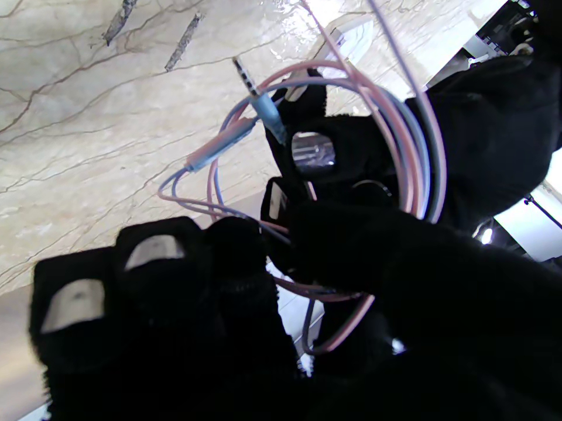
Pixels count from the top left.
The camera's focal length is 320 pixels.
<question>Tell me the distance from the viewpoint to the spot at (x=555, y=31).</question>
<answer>14.8 centimeters.</answer>
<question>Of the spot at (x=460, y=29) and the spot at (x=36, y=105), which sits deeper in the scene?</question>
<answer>The spot at (x=460, y=29).</answer>
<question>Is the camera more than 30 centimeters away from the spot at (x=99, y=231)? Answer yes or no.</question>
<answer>Yes.</answer>
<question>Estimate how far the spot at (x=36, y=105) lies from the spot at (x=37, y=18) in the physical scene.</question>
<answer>5.9 centimeters.</answer>
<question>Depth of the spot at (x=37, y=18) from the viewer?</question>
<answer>15.6 centimeters.</answer>
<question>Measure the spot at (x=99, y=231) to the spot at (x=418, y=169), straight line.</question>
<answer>36.9 centimeters.</answer>
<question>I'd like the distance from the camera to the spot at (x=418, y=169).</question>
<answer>12.2 centimeters.</answer>
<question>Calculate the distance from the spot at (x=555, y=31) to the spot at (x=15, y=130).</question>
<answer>30.1 centimeters.</answer>
